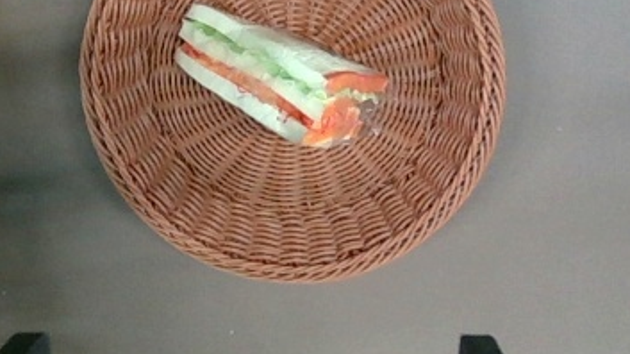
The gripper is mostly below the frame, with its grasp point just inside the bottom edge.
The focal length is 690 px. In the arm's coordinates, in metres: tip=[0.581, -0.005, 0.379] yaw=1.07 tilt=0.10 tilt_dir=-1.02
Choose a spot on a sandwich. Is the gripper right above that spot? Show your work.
Sandwich: pixel (281, 74)
Spot straight below the gripper: (311, 101)
Offset right in the picture ≈ -0.019 m
Offset up in the picture ≈ 0.014 m
Picture right, in the arm's axes = (cos(yaw), sin(yaw)) = (cos(1.07), sin(1.07)) = (0.480, 0.877)
Picture up, in the arm's axes = (-sin(yaw), cos(yaw)) = (-0.877, 0.480)
Move = offset right × picture right + offset up × picture up = -0.019 × (0.480, 0.877) + 0.014 × (-0.877, 0.480) = (-0.021, -0.010) m
New position = tip + move = (0.581, -0.005) + (-0.021, -0.010) = (0.560, -0.015) m
Length of the move = √((-0.021)² + (-0.010)²) = 0.023 m
Lined up (within 0.02 m)? 0.023 ≥ 0.02, so no
